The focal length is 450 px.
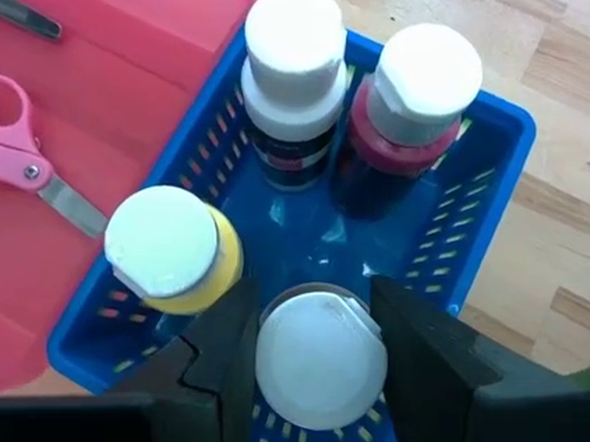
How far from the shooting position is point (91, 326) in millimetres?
152

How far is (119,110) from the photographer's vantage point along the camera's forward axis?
22.9 centimetres

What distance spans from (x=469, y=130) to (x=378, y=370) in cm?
11.3

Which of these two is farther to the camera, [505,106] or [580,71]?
[580,71]

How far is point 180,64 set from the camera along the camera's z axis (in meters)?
0.236

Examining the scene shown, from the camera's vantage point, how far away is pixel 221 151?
0.185 m

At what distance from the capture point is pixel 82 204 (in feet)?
0.697

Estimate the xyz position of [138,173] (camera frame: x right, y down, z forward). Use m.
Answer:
(-0.078, -0.023, 0.222)

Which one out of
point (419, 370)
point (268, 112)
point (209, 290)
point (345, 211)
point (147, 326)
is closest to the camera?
point (419, 370)

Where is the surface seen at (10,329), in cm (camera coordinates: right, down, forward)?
(-13.2, 5.0, 20.3)

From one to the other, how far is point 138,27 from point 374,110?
0.171m

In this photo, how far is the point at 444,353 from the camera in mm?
71

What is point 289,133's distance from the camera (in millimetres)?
143

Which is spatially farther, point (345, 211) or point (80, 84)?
point (80, 84)

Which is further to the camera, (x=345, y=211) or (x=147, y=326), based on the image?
(x=345, y=211)

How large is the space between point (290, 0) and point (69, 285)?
164mm

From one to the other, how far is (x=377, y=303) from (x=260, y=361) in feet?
0.093

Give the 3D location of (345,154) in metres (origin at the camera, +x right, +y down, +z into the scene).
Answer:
(0.017, -0.023, 0.160)

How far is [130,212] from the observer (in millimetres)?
105

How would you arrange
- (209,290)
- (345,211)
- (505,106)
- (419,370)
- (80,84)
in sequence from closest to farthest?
1. (419,370)
2. (209,290)
3. (505,106)
4. (345,211)
5. (80,84)

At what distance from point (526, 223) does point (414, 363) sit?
0.167 m

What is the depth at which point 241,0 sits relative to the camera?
246mm

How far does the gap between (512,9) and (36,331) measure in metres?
0.290
